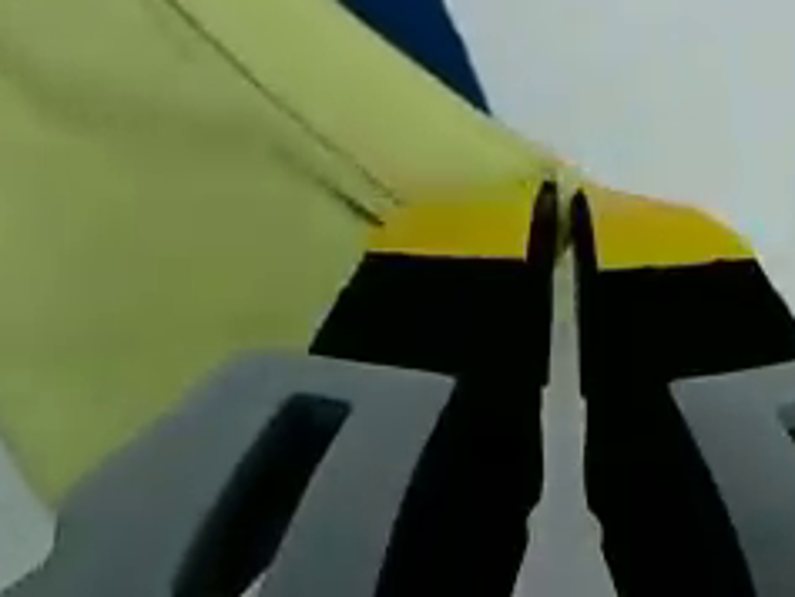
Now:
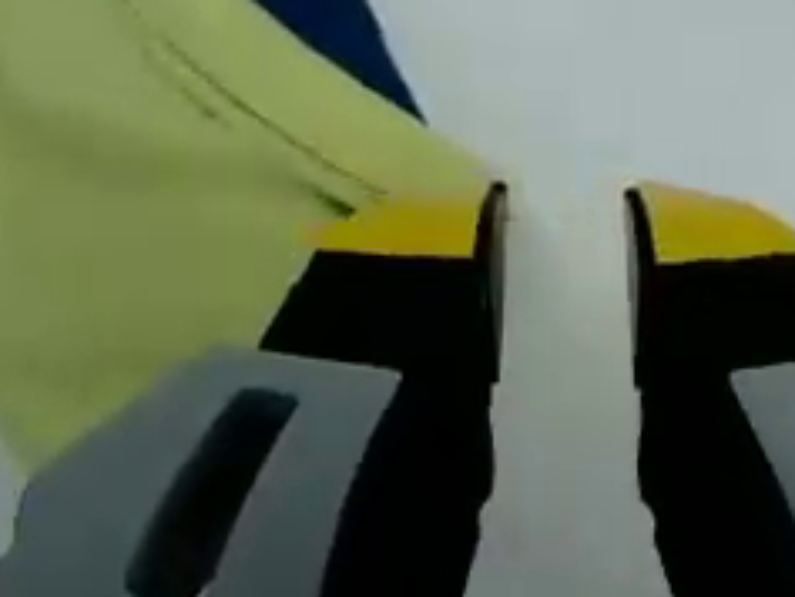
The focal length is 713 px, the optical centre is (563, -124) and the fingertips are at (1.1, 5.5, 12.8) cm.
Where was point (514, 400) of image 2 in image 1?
[562, 403]
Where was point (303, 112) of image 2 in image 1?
[327, 75]
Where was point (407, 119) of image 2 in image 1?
[453, 85]
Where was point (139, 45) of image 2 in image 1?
out of view
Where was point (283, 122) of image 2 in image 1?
[303, 87]
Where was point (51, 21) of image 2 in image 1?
out of view
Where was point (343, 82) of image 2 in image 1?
[371, 44]
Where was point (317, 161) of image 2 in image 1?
[340, 137]
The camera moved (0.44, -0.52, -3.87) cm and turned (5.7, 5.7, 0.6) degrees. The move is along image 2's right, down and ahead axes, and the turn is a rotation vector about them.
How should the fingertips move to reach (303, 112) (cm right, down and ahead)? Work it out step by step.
In image 1: (327, 75)
Lens distortion: too large to triangulate
Depth by eye ≈ 18.0 cm
Right of the camera ≈ -7.2 cm
Down from the camera ≈ 6.5 cm
Offset = (right, down, depth) - fingertips = (-7.2, 6.5, 18.0) - (1.1, 5.5, 12.8) = (-8.3, 1.0, 5.2) cm
Would closing now pinch that exact spot? no
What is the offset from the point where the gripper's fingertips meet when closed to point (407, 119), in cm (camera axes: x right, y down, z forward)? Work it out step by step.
In image 1: (453, 85)
Lens distortion: too large to triangulate
Depth by eye ≈ 17.9 cm
Right of the camera ≈ -4.2 cm
Down from the camera ≈ 6.5 cm
Offset = (right, down, depth) - fingertips = (-4.2, 6.5, 17.9) - (1.1, 5.5, 12.8) = (-5.3, 1.0, 5.1) cm
Would closing now pinch that exact spot? no
